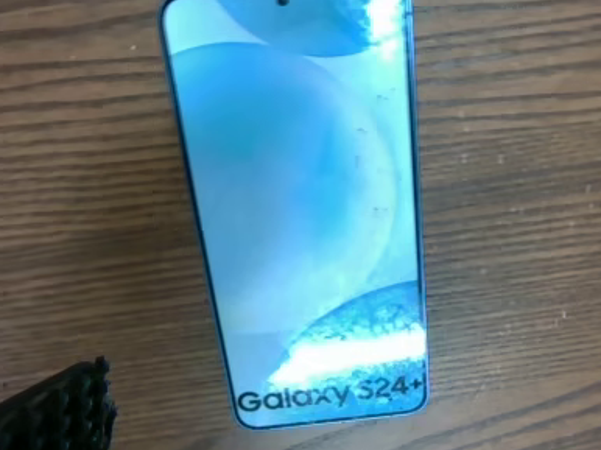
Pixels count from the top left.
- Does the extended centerline of the gripper come within 2.8 centimetres of the phone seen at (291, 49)? Write 1 for yes and 0 for no.
- 0
- Depth reading at the phone?
- 15.2 centimetres
